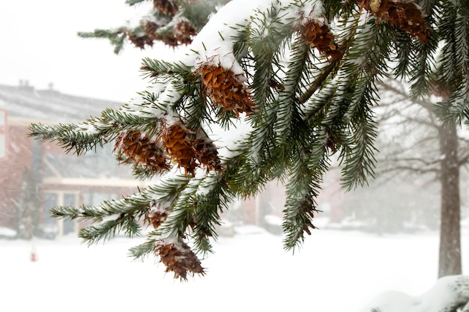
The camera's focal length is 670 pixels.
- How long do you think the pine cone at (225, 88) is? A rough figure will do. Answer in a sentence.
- It measures roughly 0.07 metres.
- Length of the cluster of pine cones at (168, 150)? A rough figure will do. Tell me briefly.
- Somewhere around 0.11 metres.
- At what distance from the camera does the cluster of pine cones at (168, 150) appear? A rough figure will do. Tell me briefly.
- Estimated at 0.67 metres.
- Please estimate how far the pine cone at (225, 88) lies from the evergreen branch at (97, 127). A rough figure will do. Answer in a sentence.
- I get 0.15 metres.
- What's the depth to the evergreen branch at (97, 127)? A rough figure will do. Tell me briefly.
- Close to 0.71 metres.
